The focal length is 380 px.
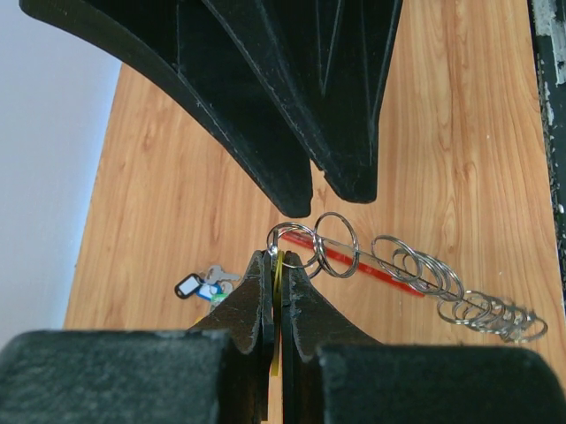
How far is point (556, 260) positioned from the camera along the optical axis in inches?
10.97

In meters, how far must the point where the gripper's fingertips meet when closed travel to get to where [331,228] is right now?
0.252

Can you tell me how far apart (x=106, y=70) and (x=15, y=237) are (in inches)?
15.31

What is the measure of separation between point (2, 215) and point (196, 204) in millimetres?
354

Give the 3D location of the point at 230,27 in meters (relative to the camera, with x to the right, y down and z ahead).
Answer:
(-0.014, -0.050, 0.104)

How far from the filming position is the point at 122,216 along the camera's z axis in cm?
63.6

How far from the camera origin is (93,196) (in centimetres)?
71.7

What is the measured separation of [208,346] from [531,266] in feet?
1.051

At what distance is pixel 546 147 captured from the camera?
303 millimetres

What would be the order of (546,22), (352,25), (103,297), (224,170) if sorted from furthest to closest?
(103,297) → (224,170) → (546,22) → (352,25)

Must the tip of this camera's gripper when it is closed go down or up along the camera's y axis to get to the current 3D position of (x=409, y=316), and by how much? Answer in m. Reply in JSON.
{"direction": "down", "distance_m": 0.072}

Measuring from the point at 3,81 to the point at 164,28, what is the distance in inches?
27.35

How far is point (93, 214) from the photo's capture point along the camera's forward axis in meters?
0.698

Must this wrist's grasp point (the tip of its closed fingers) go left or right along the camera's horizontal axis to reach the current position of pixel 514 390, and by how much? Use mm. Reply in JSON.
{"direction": "right", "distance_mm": 22}

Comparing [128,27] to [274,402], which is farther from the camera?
[128,27]

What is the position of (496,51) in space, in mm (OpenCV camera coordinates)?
(195, -147, 348)

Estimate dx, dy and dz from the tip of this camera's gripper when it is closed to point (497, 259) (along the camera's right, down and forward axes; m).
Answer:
(0.172, 0.019, 0.152)

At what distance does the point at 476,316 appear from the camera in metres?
0.293

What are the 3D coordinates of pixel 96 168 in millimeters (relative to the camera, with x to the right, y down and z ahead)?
(-375, -88, 765)

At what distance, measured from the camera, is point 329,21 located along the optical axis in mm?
110

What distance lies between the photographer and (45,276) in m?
0.664

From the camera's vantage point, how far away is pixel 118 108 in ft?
2.479

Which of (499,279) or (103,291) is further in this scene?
(103,291)

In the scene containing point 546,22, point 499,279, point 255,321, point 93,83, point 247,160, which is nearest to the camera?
point 255,321

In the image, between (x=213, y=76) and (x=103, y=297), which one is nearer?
(x=213, y=76)

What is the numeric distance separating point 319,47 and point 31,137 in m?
0.726

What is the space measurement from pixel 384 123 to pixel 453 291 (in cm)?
18.2
